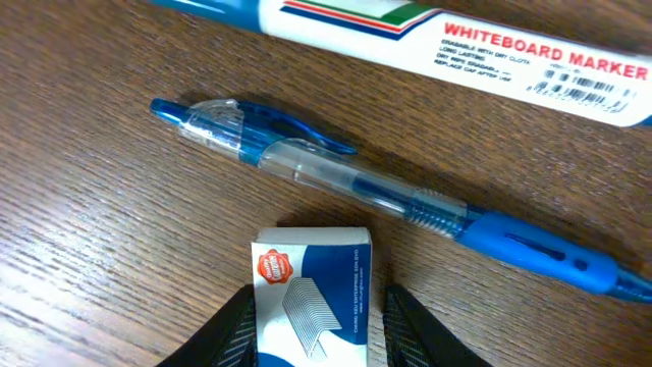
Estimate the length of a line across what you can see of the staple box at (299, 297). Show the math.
True size ≈ 2.9 cm
Opposite edges: (255, 297), (369, 297)
Size in pixels = 369 - 255 = 114 px
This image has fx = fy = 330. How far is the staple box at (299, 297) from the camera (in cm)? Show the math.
Distance = focal length × true size / size in pixels = 330 × 2.9 / 114 = 8.4 cm
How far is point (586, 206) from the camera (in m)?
0.093
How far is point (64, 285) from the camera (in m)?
0.109
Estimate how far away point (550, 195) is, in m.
0.093
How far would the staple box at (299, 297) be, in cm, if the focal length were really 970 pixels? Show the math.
Distance = focal length × true size / size in pixels = 970 × 2.9 / 114 = 24.7 cm
